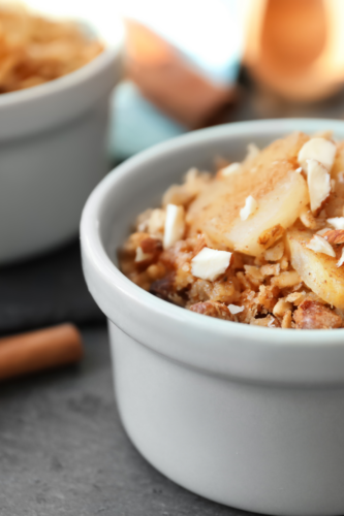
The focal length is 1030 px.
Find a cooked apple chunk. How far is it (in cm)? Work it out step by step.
Pixel: (267, 216)
Opposite edges: (191, 231), (306, 185)
Apparent span = √((306 - 191)² + (231 - 185)²) = 124 px
Real span ≈ 2.9 cm
Distance = focal length × real span / apparent span = 1030 × 2.9 / 124 = 24.1 cm
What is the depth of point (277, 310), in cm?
22.7
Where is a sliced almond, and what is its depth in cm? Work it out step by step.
Pixel: (317, 184)
Opposite edges: (315, 160), (318, 208)
Apparent span = √((318 - 315)² + (208 - 160)²) = 48 px
Real span ≈ 1.1 cm
Distance = focal length × real span / apparent span = 1030 × 1.1 / 48 = 23.6 cm
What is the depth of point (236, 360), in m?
0.21
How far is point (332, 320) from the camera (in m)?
0.22
